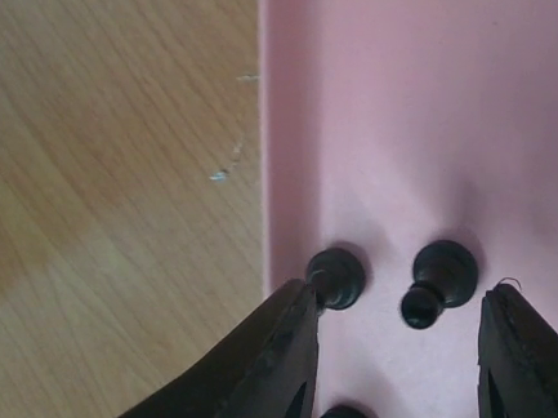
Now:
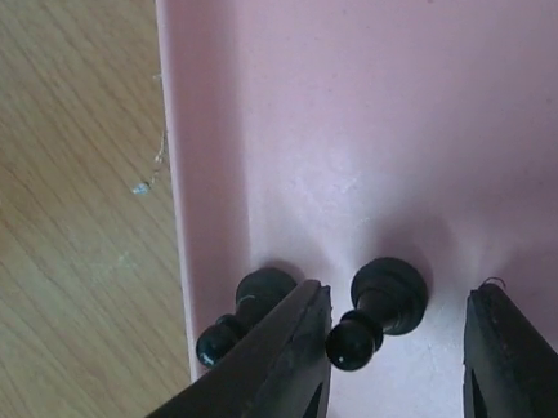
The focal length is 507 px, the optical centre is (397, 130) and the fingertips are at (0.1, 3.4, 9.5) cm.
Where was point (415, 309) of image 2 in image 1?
[468, 285]
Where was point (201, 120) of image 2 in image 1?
[287, 117]
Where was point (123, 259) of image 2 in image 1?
[196, 239]
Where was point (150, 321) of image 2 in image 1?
[218, 296]
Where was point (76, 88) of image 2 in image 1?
[166, 86]
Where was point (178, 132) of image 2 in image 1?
[269, 125]
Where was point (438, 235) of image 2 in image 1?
[491, 221]
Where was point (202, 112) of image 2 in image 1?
[288, 110]
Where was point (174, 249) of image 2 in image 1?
[249, 230]
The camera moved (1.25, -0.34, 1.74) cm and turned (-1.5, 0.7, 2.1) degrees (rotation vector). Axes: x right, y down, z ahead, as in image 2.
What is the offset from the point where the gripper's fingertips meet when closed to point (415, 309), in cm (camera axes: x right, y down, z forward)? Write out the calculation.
Match in image 1: (468, 285)
Lens distortion: small
Without the rotation = (468, 285) rotated by (1.5, -0.7, -2.1) degrees = (467, 268)
Shift in x = 467 - 415 = 52 px
Pixels from centre = 467 - 397 = 70 px
Depth = (focal length * move right - pixels from centre * move ahead) / shift = (507 * 1.25 - 70 * 1.74) / 52 = (633.75 - 121.8) / 52 = 511.95 / 52 = 9.8 cm
Right of the camera = (x - centre x) * depth / focal length = (415 - 397) * 9.8 / 507 = 0.3 cm
Down from the camera = (y - centre y) * depth / focal length = (309 - 130) * 9.8 / 507 = 3.5 cm
From the fingertips = (right, down, depth) - fingertips = (0.3, 3.5, 9.8) - (0.1, 3.4, 9.5) = (0.2, 0.1, 0.3) cm
Between the fingers? yes
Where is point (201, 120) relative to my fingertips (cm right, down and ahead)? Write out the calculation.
Match in image 1: (287, 117)
Lens distortion: small
Without the rotation = (287, 117) rotated by (1.5, -0.7, -2.1) degrees = (280, 108)
Shift in x = 280 - 201 = 79 px
Pixels from centre = 280 - 397 = -117 px
Depth = (focal length * move right - pixels from centre * move ahead) / shift = (507 * 1.25 - (-117) * 1.74) / 79 = (633.75 - (-203.58)) / 79 = 837.33 / 79 = 10.6 cm
Right of the camera = (x - centre x) * depth / focal length = (201 - 397) * 10.6 / 507 = -4.1 cm
Down from the camera = (y - centre y) * depth / focal length = (120 - 130) * 10.6 / 507 = -0.2 cm
From the fingertips = (right, down, depth) - fingertips = (-4.1, -0.2, 10.6) - (0.1, 3.4, 9.5) = (-4.2, -3.6, 1.1) cm
Between the fingers? no
